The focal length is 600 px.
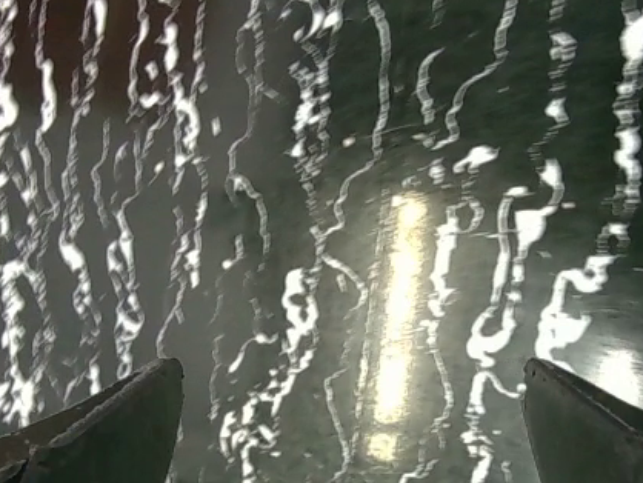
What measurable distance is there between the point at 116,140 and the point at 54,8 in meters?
0.12

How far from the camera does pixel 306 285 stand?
1.326 ft

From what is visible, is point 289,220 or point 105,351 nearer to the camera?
point 289,220

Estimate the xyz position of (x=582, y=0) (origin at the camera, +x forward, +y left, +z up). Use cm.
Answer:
(31.2, -13.4, 12.3)

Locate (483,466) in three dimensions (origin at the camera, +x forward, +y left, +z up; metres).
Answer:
(0.355, -0.100, -0.139)

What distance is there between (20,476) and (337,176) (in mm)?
319

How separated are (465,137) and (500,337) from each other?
0.385 feet

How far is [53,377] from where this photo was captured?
537 mm

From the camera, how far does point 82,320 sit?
1.677ft

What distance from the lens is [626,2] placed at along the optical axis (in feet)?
0.99

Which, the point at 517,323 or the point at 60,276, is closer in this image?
the point at 517,323

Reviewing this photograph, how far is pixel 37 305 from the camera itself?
536 millimetres

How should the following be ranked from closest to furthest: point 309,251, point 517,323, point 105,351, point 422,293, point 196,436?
point 517,323
point 422,293
point 309,251
point 196,436
point 105,351

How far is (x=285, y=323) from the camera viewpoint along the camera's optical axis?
415 mm

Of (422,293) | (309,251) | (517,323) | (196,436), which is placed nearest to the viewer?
(517,323)

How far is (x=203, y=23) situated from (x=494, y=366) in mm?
296

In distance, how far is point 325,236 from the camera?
1.294ft

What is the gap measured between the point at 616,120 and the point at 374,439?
241mm

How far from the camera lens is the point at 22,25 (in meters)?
0.51

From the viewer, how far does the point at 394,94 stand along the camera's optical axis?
36.5 cm

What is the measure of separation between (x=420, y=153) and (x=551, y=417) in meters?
0.25

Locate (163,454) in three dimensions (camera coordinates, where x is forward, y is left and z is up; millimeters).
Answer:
(137, 36, -49)

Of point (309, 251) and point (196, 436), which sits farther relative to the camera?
point (196, 436)
